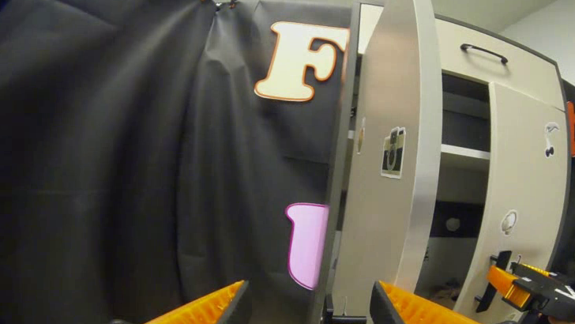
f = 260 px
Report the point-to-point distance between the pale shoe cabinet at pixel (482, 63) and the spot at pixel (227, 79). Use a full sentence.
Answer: Going straight from the pale shoe cabinet at pixel (482, 63) to the spot at pixel (227, 79) covers 25.6 inches.
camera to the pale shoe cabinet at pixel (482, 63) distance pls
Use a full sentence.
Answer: From where the picture was taken, the pale shoe cabinet at pixel (482, 63) is about 13.4 inches away.
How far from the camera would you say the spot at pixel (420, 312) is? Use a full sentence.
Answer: The spot at pixel (420, 312) is at a depth of 3.4 inches.
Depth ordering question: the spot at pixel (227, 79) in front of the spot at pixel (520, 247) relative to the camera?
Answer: nope
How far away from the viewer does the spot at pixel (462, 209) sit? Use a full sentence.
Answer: In this image, the depth of the spot at pixel (462, 209) is roughly 23.3 inches.
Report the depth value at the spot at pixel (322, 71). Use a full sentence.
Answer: The z-distance from the camera to the spot at pixel (322, 71) is 27.1 inches.
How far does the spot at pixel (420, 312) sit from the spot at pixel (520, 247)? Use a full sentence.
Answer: Going straight from the spot at pixel (520, 247) to the spot at pixel (420, 312) covers 17.0 inches.
